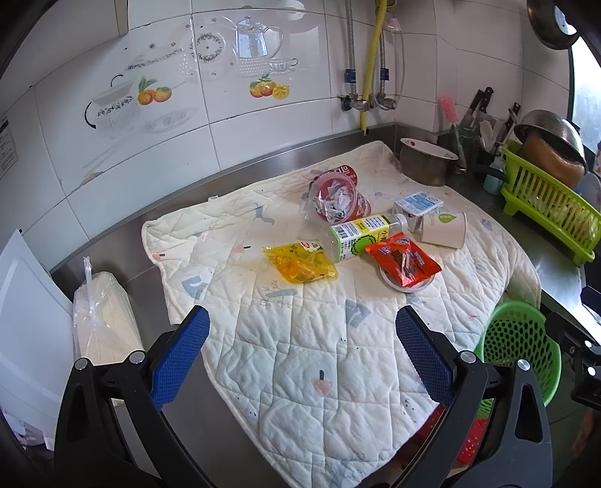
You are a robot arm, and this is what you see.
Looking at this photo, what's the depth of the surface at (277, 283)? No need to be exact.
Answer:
37 cm
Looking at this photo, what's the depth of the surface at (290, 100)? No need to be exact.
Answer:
47 cm
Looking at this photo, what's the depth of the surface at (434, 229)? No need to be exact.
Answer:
37 cm
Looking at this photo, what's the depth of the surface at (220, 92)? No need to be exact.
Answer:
36 cm
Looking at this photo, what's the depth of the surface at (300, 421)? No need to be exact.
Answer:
20 cm
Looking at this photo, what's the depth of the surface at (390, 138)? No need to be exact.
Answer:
72 cm
